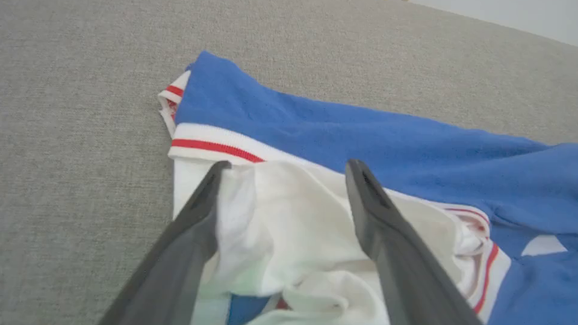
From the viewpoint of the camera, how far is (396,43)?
0.27m

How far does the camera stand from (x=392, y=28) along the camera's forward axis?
28.4 centimetres

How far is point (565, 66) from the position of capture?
35.4cm

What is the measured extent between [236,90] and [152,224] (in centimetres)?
8.8

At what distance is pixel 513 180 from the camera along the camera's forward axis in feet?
0.62

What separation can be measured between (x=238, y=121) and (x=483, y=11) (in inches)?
49.23

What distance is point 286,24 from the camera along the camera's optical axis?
24.2cm

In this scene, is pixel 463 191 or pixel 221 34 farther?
pixel 221 34

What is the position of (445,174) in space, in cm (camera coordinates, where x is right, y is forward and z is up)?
(9.5, 18.5, -0.7)

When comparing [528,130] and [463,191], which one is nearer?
[463,191]

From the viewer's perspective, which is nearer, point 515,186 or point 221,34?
point 515,186

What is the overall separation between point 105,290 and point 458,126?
9.40 inches

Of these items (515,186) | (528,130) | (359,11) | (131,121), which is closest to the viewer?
(131,121)

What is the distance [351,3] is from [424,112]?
14.7 centimetres

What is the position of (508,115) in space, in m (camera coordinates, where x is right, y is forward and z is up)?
(0.183, 0.250, 0.039)

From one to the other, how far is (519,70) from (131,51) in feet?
1.20

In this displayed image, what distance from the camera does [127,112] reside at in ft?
0.54

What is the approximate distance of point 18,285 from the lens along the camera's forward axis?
0.11 metres

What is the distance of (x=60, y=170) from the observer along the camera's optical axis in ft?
0.46

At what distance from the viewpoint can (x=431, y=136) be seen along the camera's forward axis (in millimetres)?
194

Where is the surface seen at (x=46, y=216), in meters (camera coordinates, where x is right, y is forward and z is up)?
(-0.110, 0.129, -0.025)

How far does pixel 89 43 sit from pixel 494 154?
0.28 m

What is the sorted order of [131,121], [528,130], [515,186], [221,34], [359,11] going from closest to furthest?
1. [131,121]
2. [515,186]
3. [221,34]
4. [528,130]
5. [359,11]
